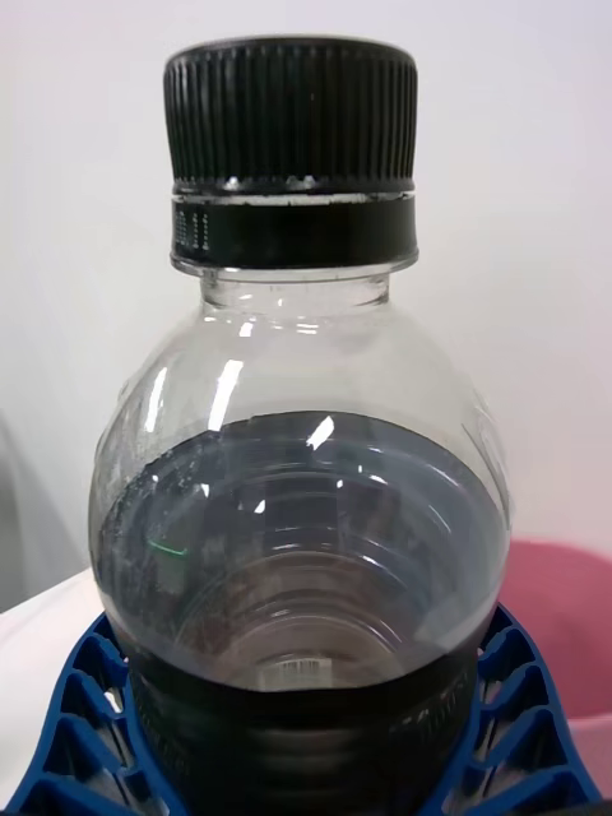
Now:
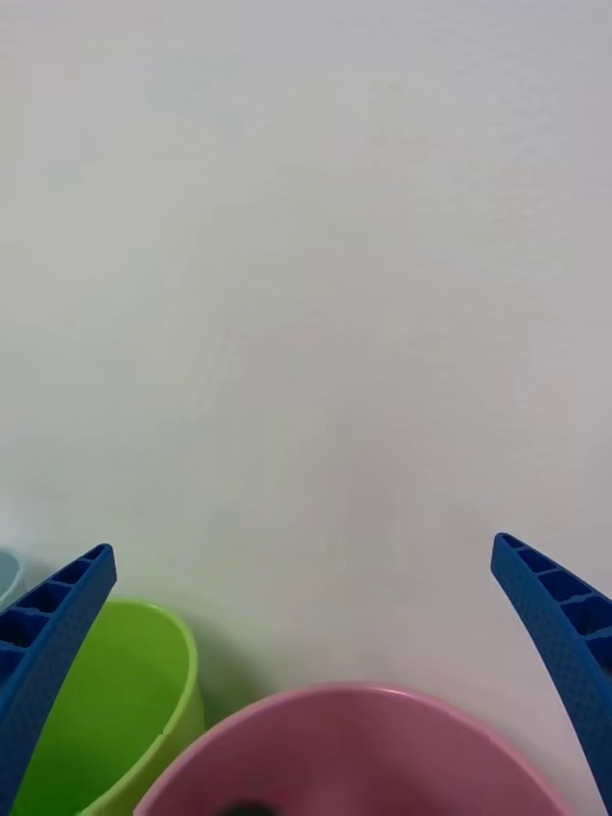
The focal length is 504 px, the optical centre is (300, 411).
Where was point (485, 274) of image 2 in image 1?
[593, 272]
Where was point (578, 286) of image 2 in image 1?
out of view
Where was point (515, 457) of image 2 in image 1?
out of view
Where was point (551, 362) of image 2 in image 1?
out of view
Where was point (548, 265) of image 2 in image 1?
out of view
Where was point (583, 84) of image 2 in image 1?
out of view
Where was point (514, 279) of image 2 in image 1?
out of view
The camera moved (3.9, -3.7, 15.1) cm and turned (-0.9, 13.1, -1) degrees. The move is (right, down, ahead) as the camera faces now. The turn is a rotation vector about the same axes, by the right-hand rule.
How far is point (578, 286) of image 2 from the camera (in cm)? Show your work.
Same point in image 1: out of view, so can't triangulate
Estimated depth ≈ 17.7 cm
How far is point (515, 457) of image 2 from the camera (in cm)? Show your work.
Same point in image 1: out of view, so can't triangulate
Estimated depth ≈ 20.4 cm
